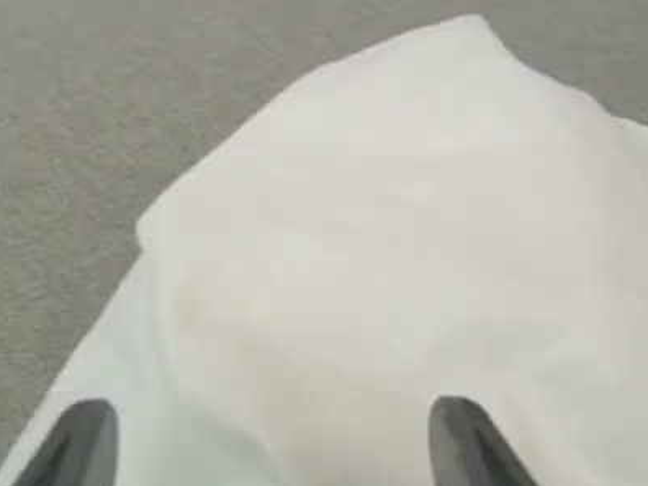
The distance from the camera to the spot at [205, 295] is 152 millimeters.
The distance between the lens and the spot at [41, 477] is 84 millimeters.
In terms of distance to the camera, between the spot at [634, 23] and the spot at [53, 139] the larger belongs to the spot at [634, 23].
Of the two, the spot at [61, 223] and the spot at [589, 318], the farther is the spot at [61, 223].
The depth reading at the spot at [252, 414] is 136 millimeters.
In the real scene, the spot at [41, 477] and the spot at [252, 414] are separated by 55 millimeters, point to point.
